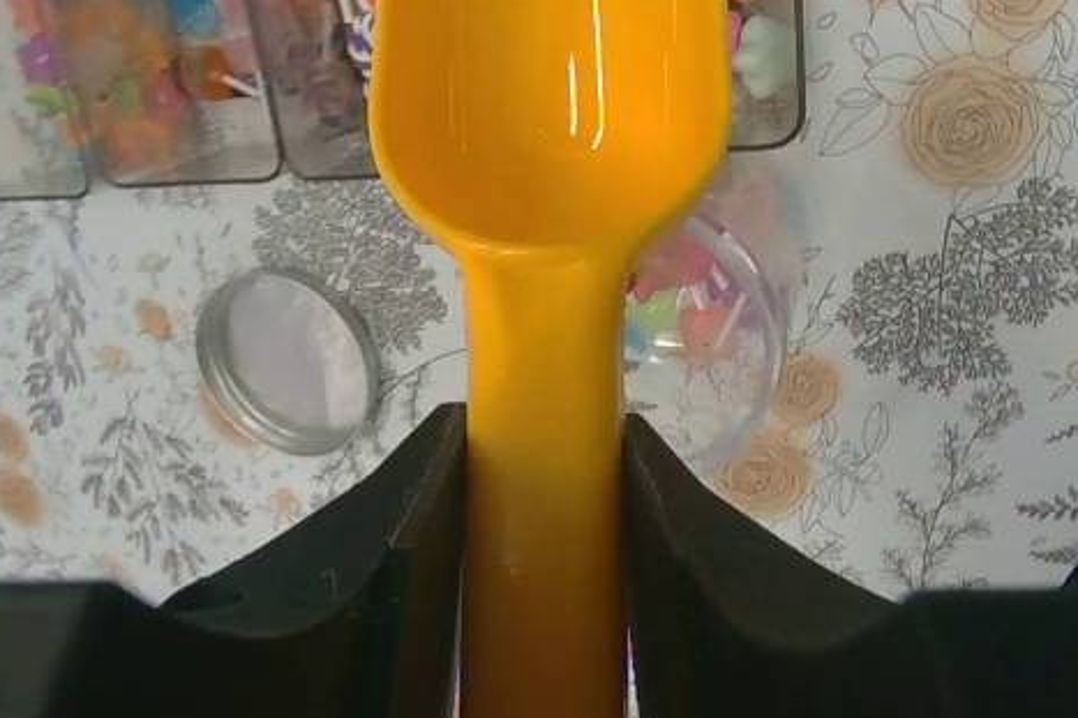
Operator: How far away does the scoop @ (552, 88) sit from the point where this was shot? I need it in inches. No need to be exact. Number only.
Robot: 6
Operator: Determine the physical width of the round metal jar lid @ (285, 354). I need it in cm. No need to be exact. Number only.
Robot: 9
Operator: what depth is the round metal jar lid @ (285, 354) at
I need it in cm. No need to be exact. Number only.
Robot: 40
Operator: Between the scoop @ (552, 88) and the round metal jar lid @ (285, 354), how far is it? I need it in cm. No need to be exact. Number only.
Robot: 27
